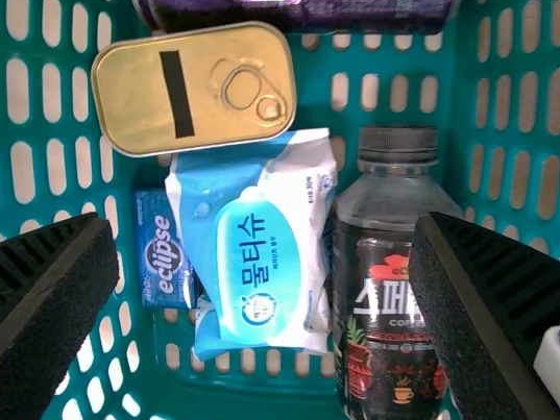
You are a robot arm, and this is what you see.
By my estimate, the dark bottle at (388, 310) is 20.1cm from the camera.
By my estimate, the gold tin at (193, 90) is 20.2cm from the camera.
Relative to the camera, the wipes pack at (261, 257) sits at a depth of 21.3cm.
The estimated distance from the wipes pack at (261, 257) to point (419, 376) is 10.1cm.
The distance from point (202, 130) to the dark bottle at (388, 310) is 12.9cm.
Between the small blue Eclipse pack at (164, 248) and point (51, 416), the one more in the foreground is point (51, 416).
